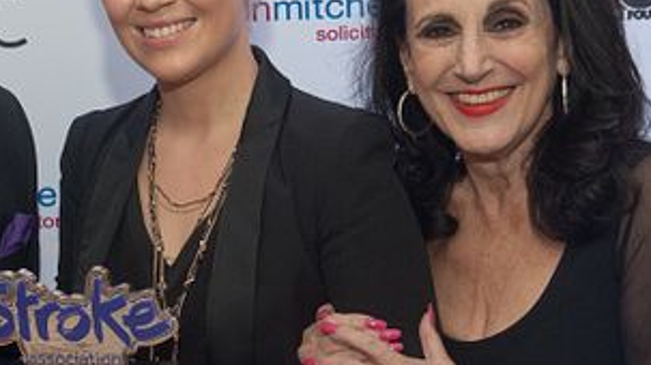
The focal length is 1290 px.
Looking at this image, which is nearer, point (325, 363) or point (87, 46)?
point (325, 363)

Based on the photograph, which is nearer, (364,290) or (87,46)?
(364,290)

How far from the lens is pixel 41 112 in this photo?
346 cm

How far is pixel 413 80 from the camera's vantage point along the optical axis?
2374 millimetres

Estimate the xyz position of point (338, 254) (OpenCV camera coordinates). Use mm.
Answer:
(19, 117, 2125)

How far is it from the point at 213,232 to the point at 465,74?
1.68ft

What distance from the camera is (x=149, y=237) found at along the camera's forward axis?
7.20 ft

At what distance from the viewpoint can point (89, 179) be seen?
7.67 feet

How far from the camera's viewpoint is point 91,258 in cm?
219

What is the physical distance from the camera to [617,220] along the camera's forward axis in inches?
87.6

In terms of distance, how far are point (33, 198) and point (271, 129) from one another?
0.55m

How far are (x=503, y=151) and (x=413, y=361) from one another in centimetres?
43

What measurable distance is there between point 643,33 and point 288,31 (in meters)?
0.96

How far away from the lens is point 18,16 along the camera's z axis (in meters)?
3.40

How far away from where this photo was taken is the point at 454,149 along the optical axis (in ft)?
8.09

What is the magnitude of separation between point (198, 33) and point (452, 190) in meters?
0.60

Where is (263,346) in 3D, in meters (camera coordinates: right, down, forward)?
(-0.10, 0.27, 2.11)

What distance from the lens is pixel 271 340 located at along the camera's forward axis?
6.92ft

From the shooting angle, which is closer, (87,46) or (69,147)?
(69,147)

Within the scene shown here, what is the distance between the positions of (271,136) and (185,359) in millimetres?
399

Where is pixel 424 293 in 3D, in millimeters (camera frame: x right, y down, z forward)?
(162, 184, 2201)
